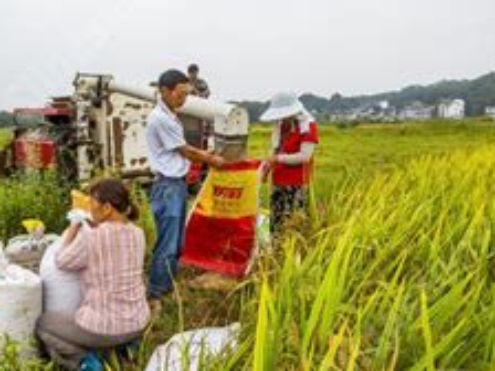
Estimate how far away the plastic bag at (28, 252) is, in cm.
352.4
